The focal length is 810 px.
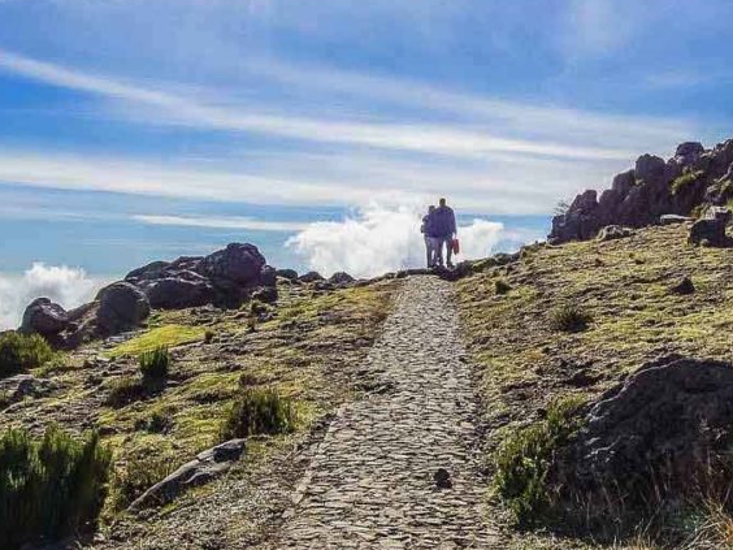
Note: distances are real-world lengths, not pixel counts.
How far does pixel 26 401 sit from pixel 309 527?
1557cm

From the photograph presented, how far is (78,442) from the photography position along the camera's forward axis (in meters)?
12.3

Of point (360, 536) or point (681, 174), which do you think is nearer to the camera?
point (360, 536)

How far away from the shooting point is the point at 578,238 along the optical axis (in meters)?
59.8

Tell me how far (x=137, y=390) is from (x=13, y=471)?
1000 cm

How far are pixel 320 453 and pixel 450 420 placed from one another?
2831 mm

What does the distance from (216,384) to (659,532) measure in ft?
44.8

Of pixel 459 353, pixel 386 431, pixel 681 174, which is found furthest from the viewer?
pixel 681 174

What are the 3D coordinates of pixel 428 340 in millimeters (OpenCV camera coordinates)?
(1912, 1943, 24276)

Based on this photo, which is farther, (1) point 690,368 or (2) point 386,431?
(2) point 386,431

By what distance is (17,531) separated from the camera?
430 inches

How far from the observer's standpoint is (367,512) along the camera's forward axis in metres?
10.4

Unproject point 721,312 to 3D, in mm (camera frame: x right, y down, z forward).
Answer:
(7976, 848, 17729)

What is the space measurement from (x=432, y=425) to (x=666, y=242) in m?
24.2

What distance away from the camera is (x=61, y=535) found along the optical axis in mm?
11259

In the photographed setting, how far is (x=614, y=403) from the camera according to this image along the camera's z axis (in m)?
10.3

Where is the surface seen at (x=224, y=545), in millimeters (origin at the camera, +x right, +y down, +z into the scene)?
(-1659, 3206, 9872)

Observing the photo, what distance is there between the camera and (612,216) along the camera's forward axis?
5958 centimetres

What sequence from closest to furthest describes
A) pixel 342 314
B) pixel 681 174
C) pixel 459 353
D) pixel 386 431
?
pixel 386 431 → pixel 459 353 → pixel 342 314 → pixel 681 174

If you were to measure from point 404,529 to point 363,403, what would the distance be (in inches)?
276

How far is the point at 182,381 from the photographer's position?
21.7 m

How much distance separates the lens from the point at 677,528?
27.8 ft

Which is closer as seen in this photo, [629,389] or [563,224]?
[629,389]
